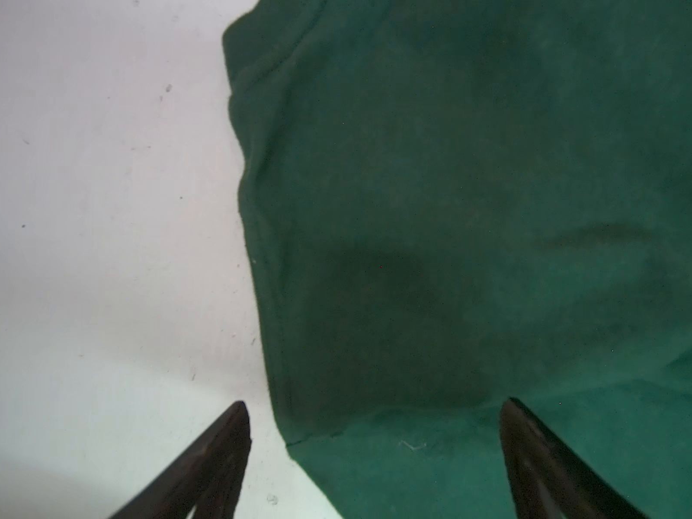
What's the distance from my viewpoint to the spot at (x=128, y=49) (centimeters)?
~14.5 centimeters
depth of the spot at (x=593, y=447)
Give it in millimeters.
~115 millimeters
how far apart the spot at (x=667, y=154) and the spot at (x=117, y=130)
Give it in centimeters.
~24.2 centimeters
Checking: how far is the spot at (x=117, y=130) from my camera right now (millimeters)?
~147 millimeters
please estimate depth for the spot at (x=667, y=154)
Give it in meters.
~0.106 meters
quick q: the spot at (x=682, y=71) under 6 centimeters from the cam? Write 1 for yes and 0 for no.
0
